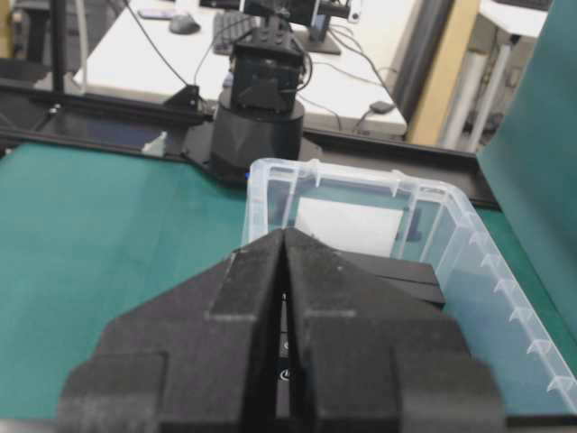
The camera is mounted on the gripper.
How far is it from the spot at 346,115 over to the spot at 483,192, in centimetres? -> 36.4
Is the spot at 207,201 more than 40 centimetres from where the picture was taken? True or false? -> true
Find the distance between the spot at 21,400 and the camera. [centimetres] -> 42.7
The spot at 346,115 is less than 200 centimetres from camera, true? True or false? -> true
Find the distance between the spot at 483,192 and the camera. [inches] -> 32.6
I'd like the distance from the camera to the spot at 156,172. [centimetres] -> 74.8
